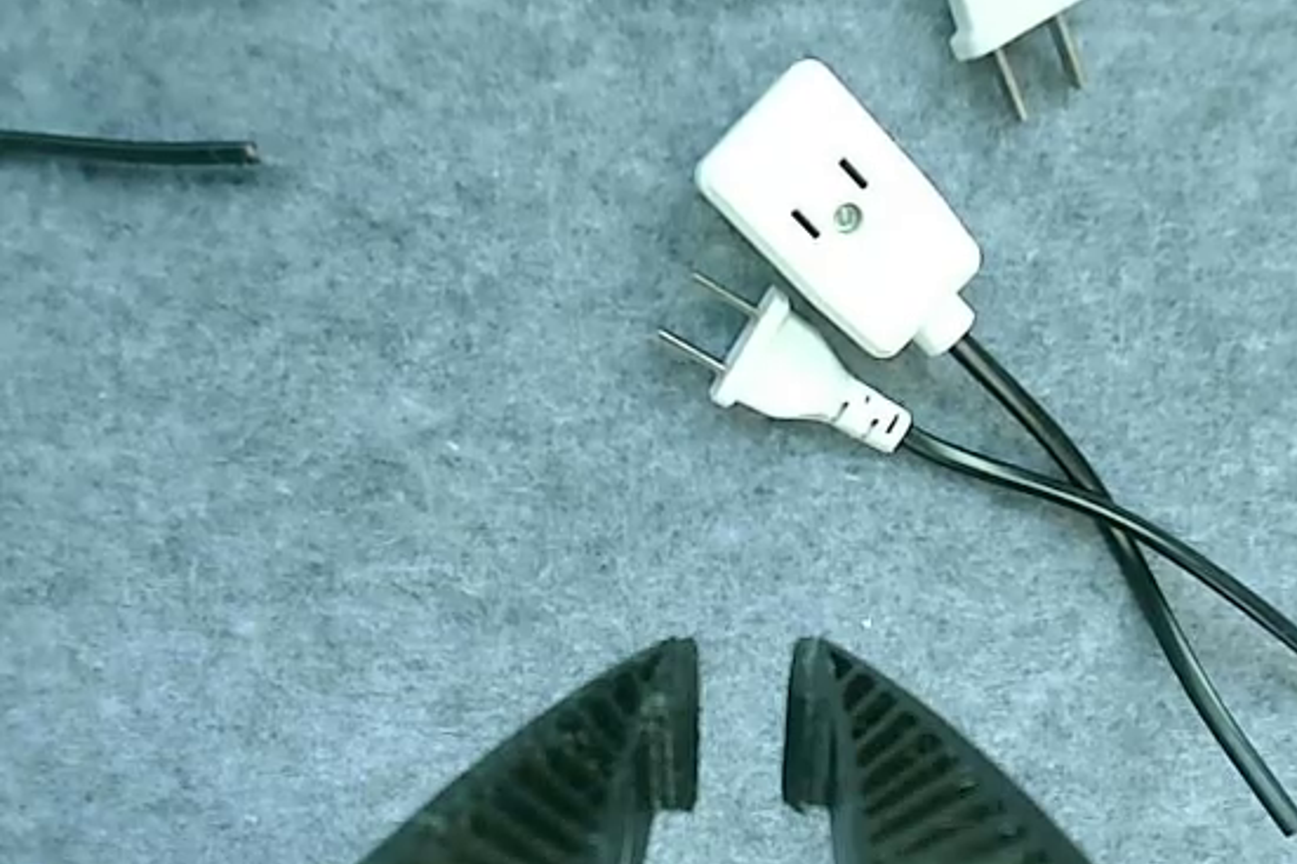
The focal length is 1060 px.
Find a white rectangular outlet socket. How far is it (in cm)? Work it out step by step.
Location: (808, 175)
Opposite edges: (746, 113), (964, 331)
Size in the image = √((964 - 746)² + (331 - 113)²) = 308 px
True size ≈ 5.6 cm
Depth = focal length · true size / size in the image = 1060 · 5.6 / 308 = 19.3 cm
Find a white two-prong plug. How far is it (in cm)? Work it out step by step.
Location: (782, 373)
Opposite edges: (749, 409), (821, 334)
Size in the image = √((821 - 749)² + (409 - 334)²) = 104 px
True size ≈ 2.0 cm
Depth = focal length · true size / size in the image = 1060 · 2.0 / 104 = 20.4 cm
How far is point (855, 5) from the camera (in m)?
0.199
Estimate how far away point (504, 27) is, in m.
0.195
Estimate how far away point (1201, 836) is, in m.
0.249
